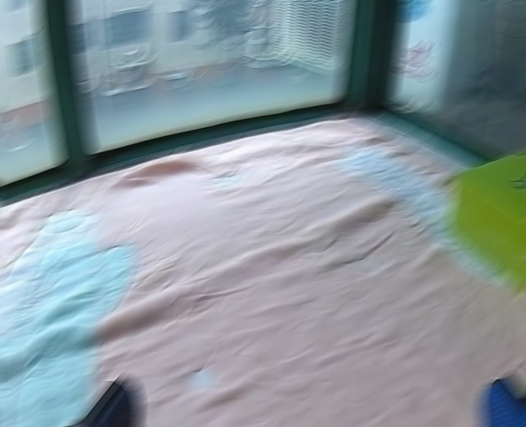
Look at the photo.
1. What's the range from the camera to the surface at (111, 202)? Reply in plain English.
Somewhere near 61.0cm.
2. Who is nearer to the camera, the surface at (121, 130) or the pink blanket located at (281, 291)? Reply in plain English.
That would be the pink blanket located at (281, 291).
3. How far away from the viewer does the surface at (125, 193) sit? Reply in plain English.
It's 63.1cm away.
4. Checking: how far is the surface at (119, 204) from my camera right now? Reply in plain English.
Around 60.3cm.
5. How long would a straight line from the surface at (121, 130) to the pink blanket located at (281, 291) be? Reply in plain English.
Just about 46.3cm.
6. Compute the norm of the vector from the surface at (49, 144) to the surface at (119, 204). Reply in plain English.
Best guess: 20.6cm.
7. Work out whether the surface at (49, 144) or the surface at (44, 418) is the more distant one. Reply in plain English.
The surface at (49, 144) is more distant.
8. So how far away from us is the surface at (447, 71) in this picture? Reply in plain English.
It's about 101.2cm away.
